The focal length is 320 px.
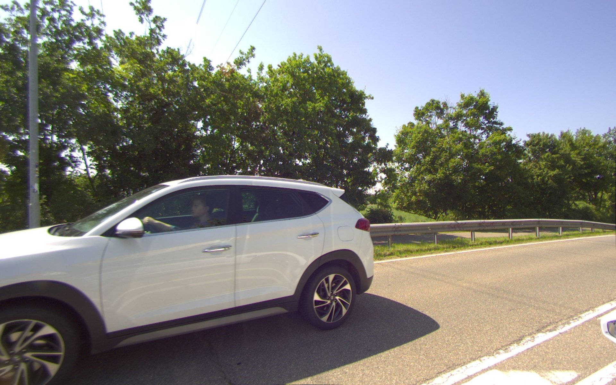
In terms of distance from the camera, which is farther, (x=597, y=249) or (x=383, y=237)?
(x=597, y=249)

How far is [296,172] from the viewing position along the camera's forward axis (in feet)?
47.2

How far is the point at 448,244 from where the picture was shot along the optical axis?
31.6 feet

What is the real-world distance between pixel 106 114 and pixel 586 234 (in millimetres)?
19596

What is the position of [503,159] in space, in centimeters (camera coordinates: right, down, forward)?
(1276, -223, 2084)

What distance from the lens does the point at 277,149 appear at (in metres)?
11.6

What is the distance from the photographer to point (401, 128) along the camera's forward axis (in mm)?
22239

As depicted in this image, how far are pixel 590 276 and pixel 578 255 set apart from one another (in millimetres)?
2600

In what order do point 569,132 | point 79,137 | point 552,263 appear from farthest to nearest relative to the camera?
1. point 569,132
2. point 79,137
3. point 552,263

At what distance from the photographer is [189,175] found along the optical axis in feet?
37.0

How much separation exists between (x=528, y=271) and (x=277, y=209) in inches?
228

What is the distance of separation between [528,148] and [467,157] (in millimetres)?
6430

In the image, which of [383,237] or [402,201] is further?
[402,201]

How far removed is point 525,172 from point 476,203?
13.5 feet

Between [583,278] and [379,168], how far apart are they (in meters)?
11.0

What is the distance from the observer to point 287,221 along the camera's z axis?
141 inches

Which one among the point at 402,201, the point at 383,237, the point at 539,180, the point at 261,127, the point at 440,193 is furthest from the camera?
the point at 539,180

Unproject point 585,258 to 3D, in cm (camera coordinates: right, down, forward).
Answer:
(694, 155, 796)

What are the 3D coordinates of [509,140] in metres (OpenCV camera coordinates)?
(13.36, -3.50, 21.17)

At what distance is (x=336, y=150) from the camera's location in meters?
13.8

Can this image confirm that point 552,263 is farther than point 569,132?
No

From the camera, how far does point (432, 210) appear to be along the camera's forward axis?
2213 centimetres

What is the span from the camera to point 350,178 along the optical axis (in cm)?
1551
